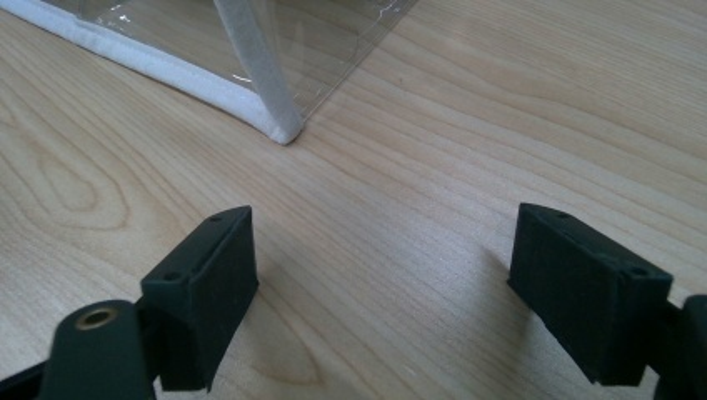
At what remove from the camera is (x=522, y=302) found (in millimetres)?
100

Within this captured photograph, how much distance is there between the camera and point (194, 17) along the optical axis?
0.16 m

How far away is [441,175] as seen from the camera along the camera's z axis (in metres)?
0.12

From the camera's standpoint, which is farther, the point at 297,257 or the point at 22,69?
the point at 22,69

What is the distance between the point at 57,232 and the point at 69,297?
0.075ft

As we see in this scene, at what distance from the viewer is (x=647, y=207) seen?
114 mm

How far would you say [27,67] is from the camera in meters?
0.14

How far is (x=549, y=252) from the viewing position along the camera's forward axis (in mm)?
76

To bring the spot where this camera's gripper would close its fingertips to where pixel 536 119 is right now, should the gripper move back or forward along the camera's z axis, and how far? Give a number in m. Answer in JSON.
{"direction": "forward", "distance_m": 0.019}

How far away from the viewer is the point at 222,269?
0.07m

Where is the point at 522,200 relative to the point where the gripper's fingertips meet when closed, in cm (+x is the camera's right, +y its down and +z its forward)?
(4.6, -0.8, 0.3)

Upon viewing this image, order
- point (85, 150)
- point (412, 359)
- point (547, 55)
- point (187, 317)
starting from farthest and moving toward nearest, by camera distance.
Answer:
point (547, 55), point (85, 150), point (412, 359), point (187, 317)

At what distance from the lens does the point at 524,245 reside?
0.09 m

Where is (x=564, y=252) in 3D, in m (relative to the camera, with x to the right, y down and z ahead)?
(0.042, 0.010, 0.072)

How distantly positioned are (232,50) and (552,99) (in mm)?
128

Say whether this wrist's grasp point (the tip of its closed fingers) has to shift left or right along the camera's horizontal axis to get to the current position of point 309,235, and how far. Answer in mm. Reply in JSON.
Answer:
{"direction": "left", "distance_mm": 22}

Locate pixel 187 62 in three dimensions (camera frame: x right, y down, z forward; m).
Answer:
(-0.066, -0.056, 0.145)

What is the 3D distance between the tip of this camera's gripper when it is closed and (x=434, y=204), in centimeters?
1.9

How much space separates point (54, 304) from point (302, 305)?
0.226 feet

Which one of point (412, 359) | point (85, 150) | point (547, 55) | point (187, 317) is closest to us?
point (187, 317)

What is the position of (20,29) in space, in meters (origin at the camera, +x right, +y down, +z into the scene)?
(-0.142, -0.074, 0.155)

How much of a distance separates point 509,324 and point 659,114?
0.10 metres

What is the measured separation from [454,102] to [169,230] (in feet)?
0.35

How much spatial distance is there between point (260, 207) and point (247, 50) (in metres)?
0.05

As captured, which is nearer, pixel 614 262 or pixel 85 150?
pixel 614 262

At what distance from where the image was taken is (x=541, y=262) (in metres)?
0.08

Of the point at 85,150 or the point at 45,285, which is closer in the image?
the point at 45,285
